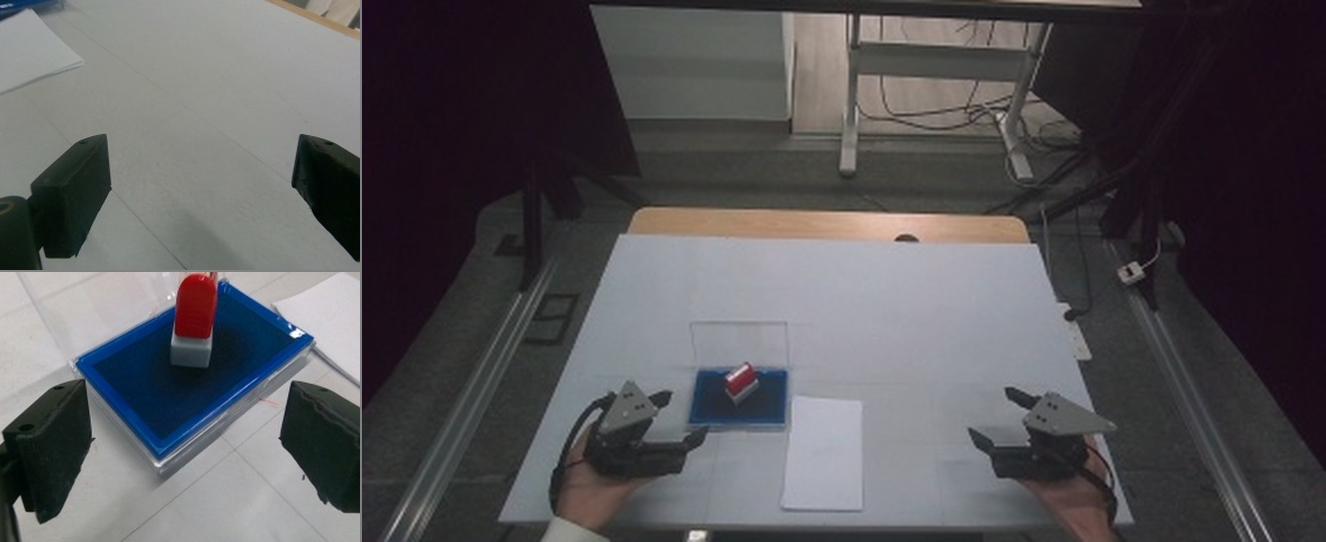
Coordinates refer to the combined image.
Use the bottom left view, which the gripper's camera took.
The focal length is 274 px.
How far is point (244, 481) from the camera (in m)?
0.144
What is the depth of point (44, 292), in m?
0.225
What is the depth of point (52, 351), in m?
0.190
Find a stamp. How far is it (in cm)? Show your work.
Position in the image: (194, 320)
Endpoints: (175, 317), (213, 320)
Size in pixels = √((213 − 175)² + (320 − 317)²) = 38 px
Physical size ≈ 1.9 cm
Distance = focal length × physical size ÷ size in pixels = 274 × 1.9 ÷ 38 = 13.7 cm
